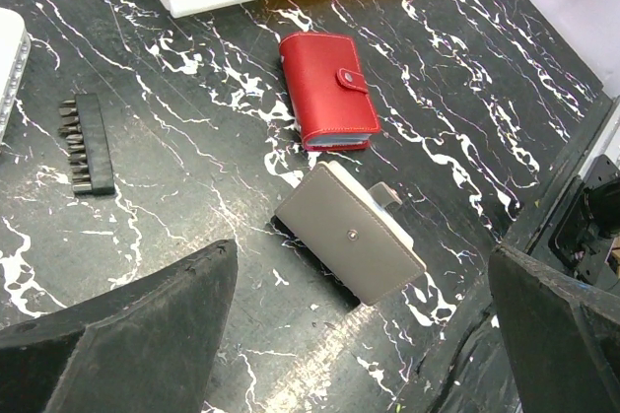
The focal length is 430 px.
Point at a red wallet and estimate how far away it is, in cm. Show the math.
Pixel: (336, 114)
Opposite edges: (313, 33), (345, 149)
Span in the image = √((345 − 313)² + (149 − 33)²) = 120 px
True span ≈ 10.9 cm
Distance = focal length × true span / span in the image = 430 × 10.9 / 120 = 39.1 cm
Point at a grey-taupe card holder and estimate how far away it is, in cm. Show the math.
Pixel: (333, 213)
Opposite edges: (306, 175), (411, 280)
Span in the image = √((411 − 306)² + (280 − 175)²) = 148 px
True span ≈ 10.4 cm
Distance = focal length × true span / span in the image = 430 × 10.4 / 148 = 30.2 cm
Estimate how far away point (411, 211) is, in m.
0.408
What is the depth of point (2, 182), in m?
0.270
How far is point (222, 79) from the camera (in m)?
0.369
